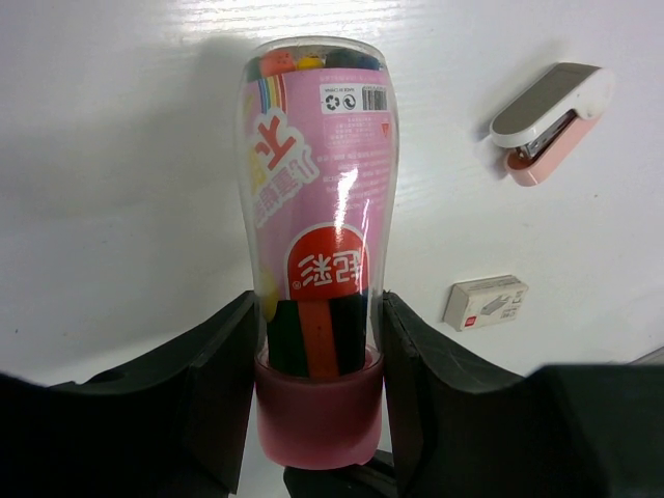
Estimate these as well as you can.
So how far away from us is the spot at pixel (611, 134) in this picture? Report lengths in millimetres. The spot at pixel (611, 134) sits about 267 mm away.
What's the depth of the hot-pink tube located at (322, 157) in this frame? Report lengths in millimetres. The depth is 101 mm.
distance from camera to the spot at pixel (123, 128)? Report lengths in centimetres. I'd say 15.6 cm.
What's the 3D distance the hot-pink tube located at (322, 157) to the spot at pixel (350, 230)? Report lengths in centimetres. Approximately 2.1 cm.
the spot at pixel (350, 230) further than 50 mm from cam yes
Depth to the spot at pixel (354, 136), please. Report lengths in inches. Its depth is about 4.1 in.
